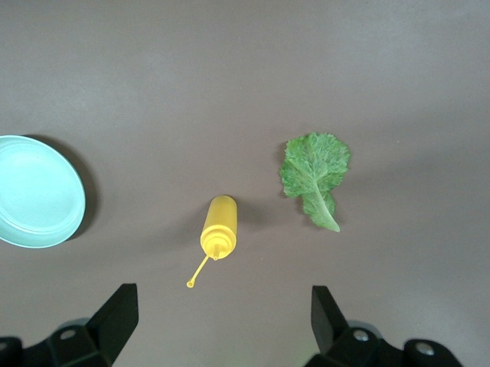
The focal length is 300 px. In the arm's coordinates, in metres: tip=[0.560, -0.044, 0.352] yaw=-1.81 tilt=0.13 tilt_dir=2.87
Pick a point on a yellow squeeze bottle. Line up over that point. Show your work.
Yellow squeeze bottle: at (218, 236)
Where the gripper would land: (239, 168)
Offset right in the image ≈ -0.025 m
Offset up in the image ≈ -0.061 m
Image right, in the arm's axes = (cos(yaw), sin(yaw)) = (cos(-1.81), sin(-1.81)) = (-0.237, -0.972)
Image up, in the arm's axes = (-sin(yaw), cos(yaw)) = (0.972, -0.237)
Move = offset right · image right + offset up · image up = -0.025 · (-0.237, -0.972) + (-0.061) · (0.972, -0.237) = (-0.053, 0.039) m
Target = tip + move = (0.560, -0.044) + (-0.053, 0.039) = (0.507, -0.005) m
Length of the move = √((-0.053)² + 0.039²) = 0.066 m
Already lined up (within 0.02 m)? 0.066 ≥ 0.02, so no
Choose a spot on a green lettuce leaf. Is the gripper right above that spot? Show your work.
Green lettuce leaf: at (314, 168)
Where the gripper would land: (239, 168)
Offset right in the image ≈ 0.123 m
Offset up in the image ≈ 0.002 m
Image right, in the arm's axes = (cos(yaw), sin(yaw)) = (cos(-1.81), sin(-1.81)) = (-0.237, -0.972)
Image up, in the arm's axes = (-sin(yaw), cos(yaw)) = (0.972, -0.237)
Move = offset right · image right + offset up · image up = 0.123 · (-0.237, -0.972) + 0.002 · (0.972, -0.237) = (-0.027, -0.120) m
Target = tip + move = (0.560, -0.044) + (-0.027, -0.120) = (0.533, -0.164) m
Length of the move = √((-0.027)² + (-0.120)²) = 0.123 m
Lined up (within 0.02 m)? 0.123 ≥ 0.02, so no
